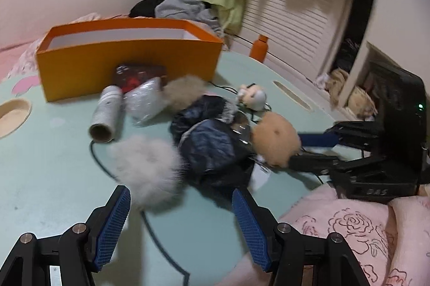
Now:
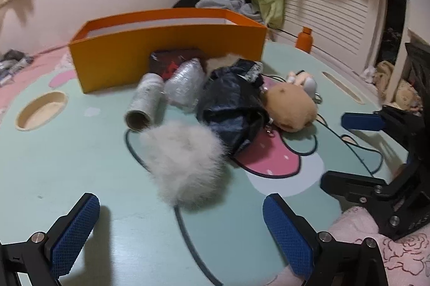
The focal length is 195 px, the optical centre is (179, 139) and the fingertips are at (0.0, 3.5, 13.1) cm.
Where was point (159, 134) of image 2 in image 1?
[125, 147]
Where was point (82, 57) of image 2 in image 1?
[48, 67]
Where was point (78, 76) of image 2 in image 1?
[42, 84]
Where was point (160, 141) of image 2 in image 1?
[127, 154]
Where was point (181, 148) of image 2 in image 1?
[146, 160]
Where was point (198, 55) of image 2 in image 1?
[158, 73]
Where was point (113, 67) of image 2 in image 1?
[77, 78]
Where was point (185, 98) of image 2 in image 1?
[143, 111]
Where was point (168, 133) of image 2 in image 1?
[133, 146]
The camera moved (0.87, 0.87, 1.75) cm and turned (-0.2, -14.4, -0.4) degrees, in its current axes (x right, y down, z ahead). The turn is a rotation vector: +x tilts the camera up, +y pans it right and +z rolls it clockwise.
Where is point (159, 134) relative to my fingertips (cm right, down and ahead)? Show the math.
Match in image 1: (125, 147)
Lens distortion: small
Corrected for the turn = (125, 147) rotated by (0.2, 14.4, 0.4) degrees = (175, 146)
Parallax in x = 175 − 159 = 16 px
Pixels from centre = 175 − 179 = -4 px
Depth = (focal length × move right − pixels from centre × move ahead) ÷ parallax = (195 × 0.87 − (-4) × 1.75) ÷ 16 = (169.65 − (-7)) ÷ 16 = 176.65 ÷ 16 = 11.0 cm
Right of the camera = (x − centre x) × depth ÷ focal length = (159 − 179) × 11.0 ÷ 195 = -1.1 cm
Down from the camera = (y − centre y) × depth ÷ focal length = (134 − 139) × 11.0 ÷ 195 = -0.3 cm
Offset = (right, down, depth) − fingertips = (-1.1, -0.3, 11.0) − (0.0, 3.5, 13.1) = (-1.1, -3.8, -2.1) cm
Is that point where the fingertips would close? no
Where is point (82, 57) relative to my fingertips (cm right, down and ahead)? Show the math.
Match in image 1: (48, 67)
Lens distortion: too large to triangulate
Depth ≈ 17.8 cm
Right of the camera ≈ -10.5 cm
Down from the camera ≈ -8.9 cm
Offset = (right, down, depth) − fingertips = (-10.5, -8.9, 17.8) − (0.0, 3.5, 13.1) = (-10.5, -12.4, 4.7) cm
Is that point where the fingertips would close? no
